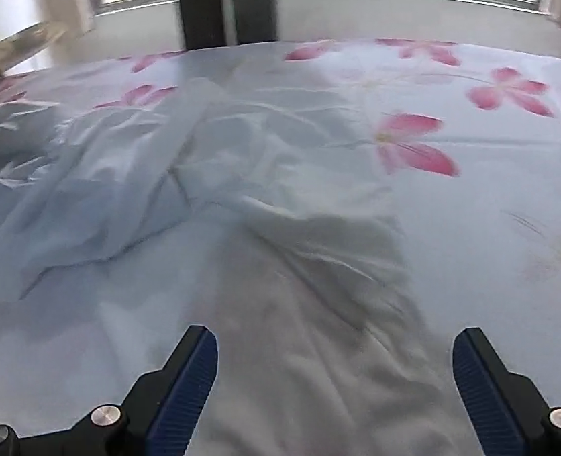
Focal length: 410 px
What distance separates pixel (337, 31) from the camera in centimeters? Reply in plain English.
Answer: Depth: 170.5 centimeters.
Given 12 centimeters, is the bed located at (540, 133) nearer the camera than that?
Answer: nope
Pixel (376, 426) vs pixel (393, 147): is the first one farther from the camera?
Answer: nope
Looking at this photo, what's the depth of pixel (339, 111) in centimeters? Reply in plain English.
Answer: It's about 30.8 centimeters away.
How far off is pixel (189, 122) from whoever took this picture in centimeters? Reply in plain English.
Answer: It's 28.9 centimeters away.
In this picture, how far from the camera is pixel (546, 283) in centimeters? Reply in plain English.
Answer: Its depth is about 17.6 centimeters.
